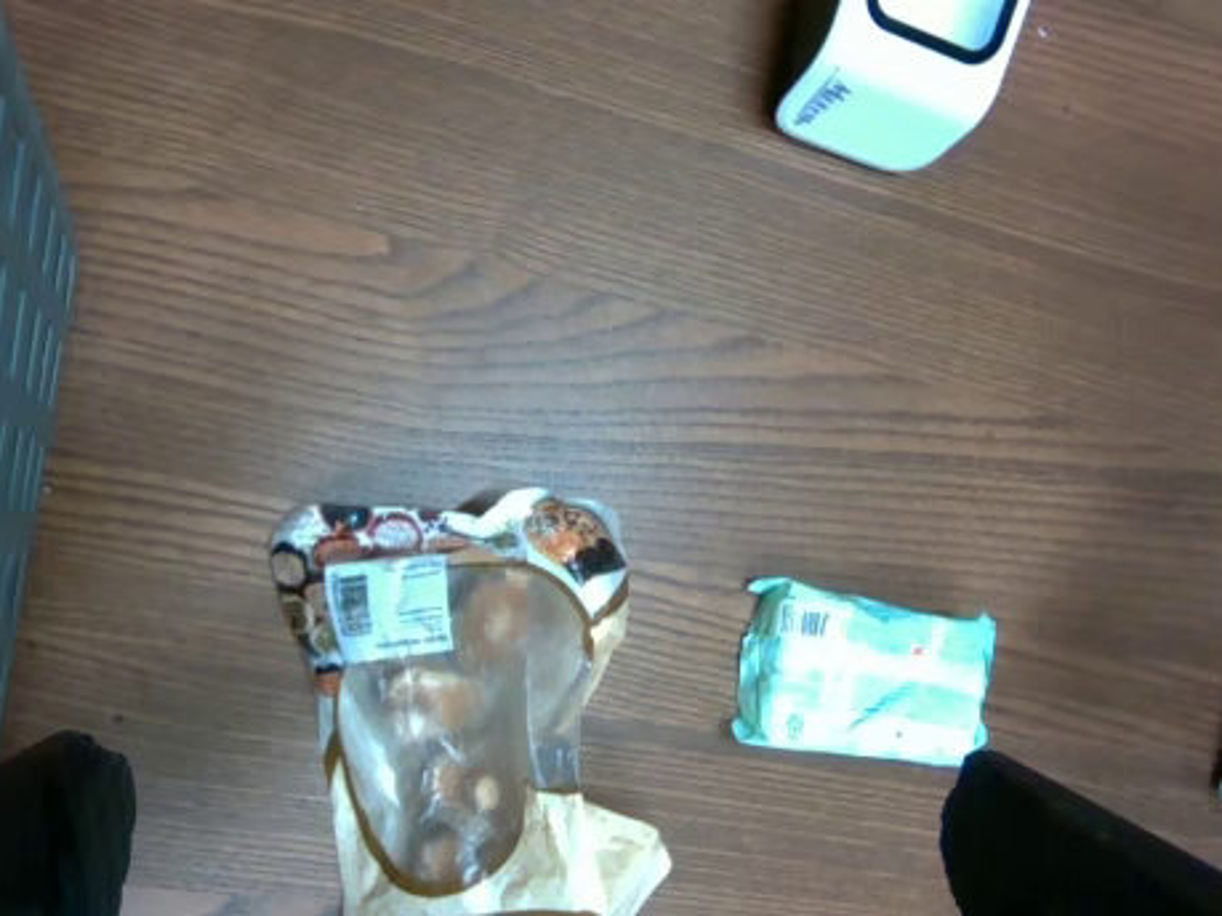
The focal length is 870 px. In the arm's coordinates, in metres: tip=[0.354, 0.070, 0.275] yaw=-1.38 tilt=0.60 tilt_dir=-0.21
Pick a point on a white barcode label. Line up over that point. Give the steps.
White barcode label: at (387, 597)
Going straight down, the gripper lands at: (360, 624)
Error right in the image ~ 0.009 m
Error up in the image ~ 0.010 m
Image right, in the arm's axes = (cos(yaw), sin(yaw)) = (cos(-1.38), sin(-1.38)) = (0.190, -0.982)
Image up, in the arm's axes = (-sin(yaw), cos(yaw)) = (0.982, 0.190)
Move = error right * image right + error up * image up = 0.009 * (0.190, -0.982) + 0.010 * (0.982, 0.190) = (0.012, -0.007) m
Goal = tip + move = (0.354, 0.070) + (0.012, -0.007) = (0.366, 0.063) m
Distance to move = sqrt(0.012**2 + (-0.007)**2) = 0.014 m
Lined up already (within 0.02 m)? 0.014 < 0.02, so yes
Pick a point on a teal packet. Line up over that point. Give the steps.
Teal packet: at (861, 669)
Going straight down, the gripper lands at: (360, 624)
Error right in the image ~ 0.226 m
Error up in the image ~ -0.023 m
Image right, in the arm's axes = (cos(yaw), sin(yaw)) = (cos(-1.38), sin(-1.38)) = (0.190, -0.982)
Image up, in the arm's axes = (-sin(yaw), cos(yaw)) = (0.982, 0.190)
Move = error right * image right + error up * image up = 0.226 * (0.190, -0.982) + (-0.023) * (0.982, 0.190) = (0.020, -0.226) m
Goal = tip + move = (0.354, 0.070) + (0.020, -0.226) = (0.374, -0.156) m
Distance to move = sqrt(0.020**2 + (-0.226)**2) = 0.227 m
Lined up already (within 0.02 m)? 0.227 >= 0.02, so no
